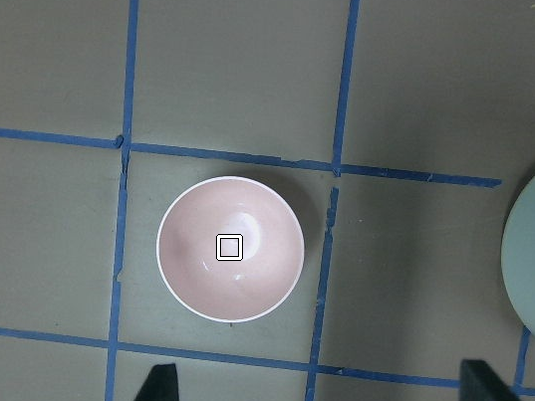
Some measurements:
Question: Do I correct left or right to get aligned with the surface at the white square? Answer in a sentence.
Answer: To reach the surface at the white square, the hand has to go left.

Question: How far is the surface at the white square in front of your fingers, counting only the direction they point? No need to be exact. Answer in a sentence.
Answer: The fingertips would draw level with the surface at the white square after a forward move of 36 cm.

